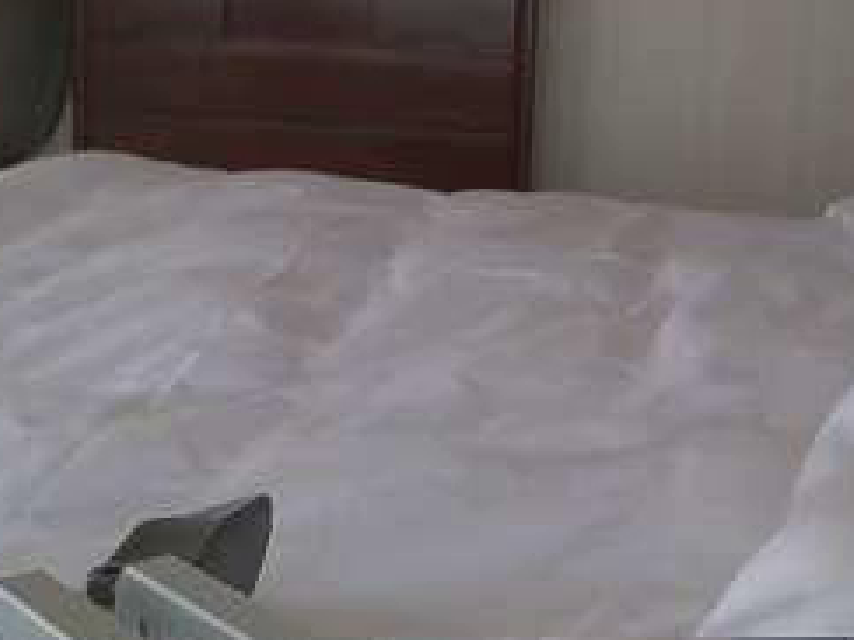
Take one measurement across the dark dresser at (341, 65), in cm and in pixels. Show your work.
Real size ~ 112.9 cm
Edge pixels: (76, 51), (534, 76)
Apparent size = sqrt((534 - 76)**2 + (76 - 51)**2) = 459 px
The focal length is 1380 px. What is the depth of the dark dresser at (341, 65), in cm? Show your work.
Distance = focal length * real size / apparent size = 1380 * 112.9 / 459 = 339.4 cm
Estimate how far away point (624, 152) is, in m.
3.822
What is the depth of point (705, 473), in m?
0.922
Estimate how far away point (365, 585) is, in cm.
75.2
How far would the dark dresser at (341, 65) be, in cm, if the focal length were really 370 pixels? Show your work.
Distance = focal length * real size / apparent size = 370 * 112.9 / 459 = 91.0 cm
